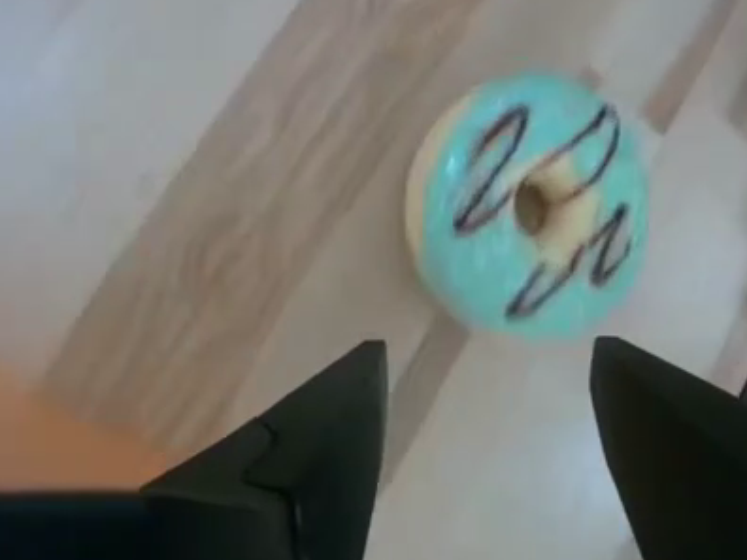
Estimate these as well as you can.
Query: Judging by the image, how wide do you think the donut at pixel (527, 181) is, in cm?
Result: I'd estimate 7.8cm.
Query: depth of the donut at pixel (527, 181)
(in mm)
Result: Approximately 188mm.
